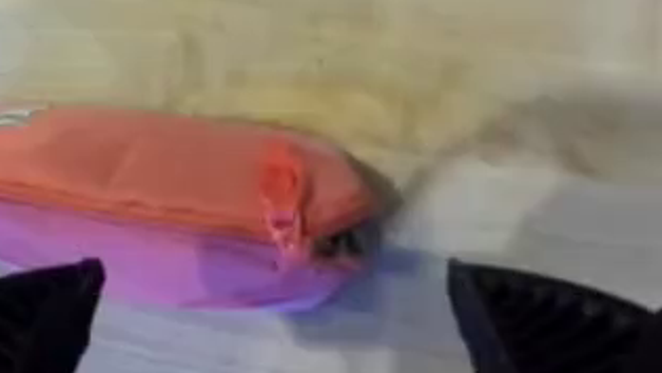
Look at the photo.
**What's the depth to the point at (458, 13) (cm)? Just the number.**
35.9

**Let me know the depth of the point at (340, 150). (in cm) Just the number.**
36.2

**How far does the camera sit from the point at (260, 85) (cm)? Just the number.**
37.4

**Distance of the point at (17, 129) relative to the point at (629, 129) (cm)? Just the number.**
26.6

